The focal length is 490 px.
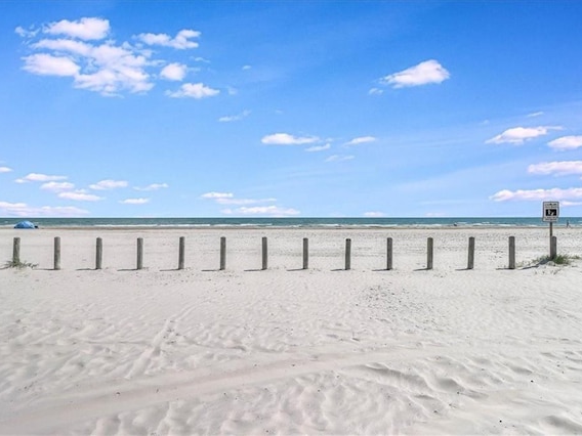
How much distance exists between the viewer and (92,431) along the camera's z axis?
5044 mm

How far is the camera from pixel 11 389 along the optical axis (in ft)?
20.0

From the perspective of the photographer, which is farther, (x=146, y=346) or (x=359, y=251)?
(x=359, y=251)

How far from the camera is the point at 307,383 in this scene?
6133mm

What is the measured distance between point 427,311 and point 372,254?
1323cm

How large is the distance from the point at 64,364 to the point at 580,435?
632cm

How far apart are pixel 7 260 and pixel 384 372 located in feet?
59.0

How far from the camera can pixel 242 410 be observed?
17.7 ft

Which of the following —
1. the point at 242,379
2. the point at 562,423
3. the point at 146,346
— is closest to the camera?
the point at 562,423

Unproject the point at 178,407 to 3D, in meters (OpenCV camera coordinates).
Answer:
(-1.26, 2.13, 5.50)

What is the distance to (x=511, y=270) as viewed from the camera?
16.0 metres

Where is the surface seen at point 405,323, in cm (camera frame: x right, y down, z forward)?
(210, 195, 914)

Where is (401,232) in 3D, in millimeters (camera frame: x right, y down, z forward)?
(9460, 1285, 42793)

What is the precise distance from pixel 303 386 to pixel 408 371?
147cm

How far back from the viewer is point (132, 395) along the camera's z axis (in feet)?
19.1

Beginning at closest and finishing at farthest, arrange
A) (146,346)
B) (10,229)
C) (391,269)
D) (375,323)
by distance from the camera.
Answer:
(146,346), (375,323), (391,269), (10,229)

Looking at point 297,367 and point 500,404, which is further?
point 297,367

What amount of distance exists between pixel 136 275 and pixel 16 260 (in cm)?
470

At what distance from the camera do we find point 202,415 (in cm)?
533

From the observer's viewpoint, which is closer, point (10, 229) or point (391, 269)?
point (391, 269)

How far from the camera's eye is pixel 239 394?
5.82m

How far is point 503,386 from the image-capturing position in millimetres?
6117

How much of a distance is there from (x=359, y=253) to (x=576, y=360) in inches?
664
